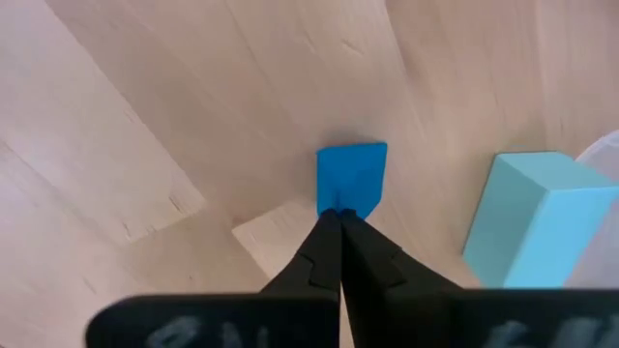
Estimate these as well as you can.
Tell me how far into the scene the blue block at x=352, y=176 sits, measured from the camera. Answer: 120 mm
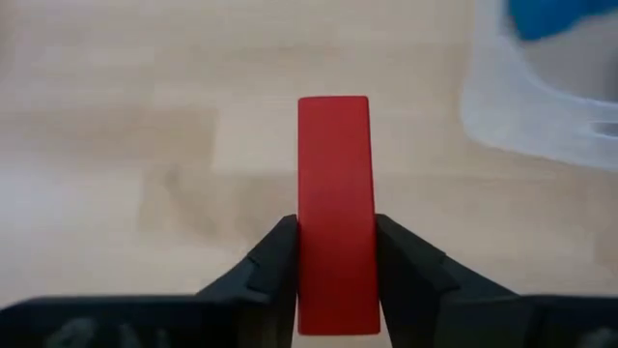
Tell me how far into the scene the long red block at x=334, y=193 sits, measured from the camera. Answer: 95 mm
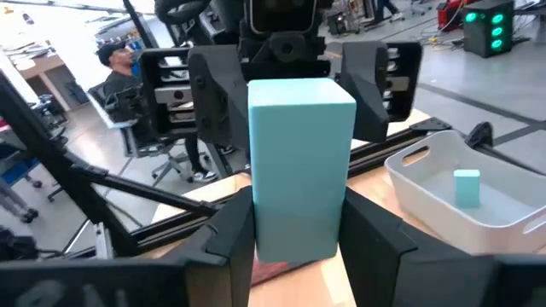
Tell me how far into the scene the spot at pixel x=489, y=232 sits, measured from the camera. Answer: 299 mm
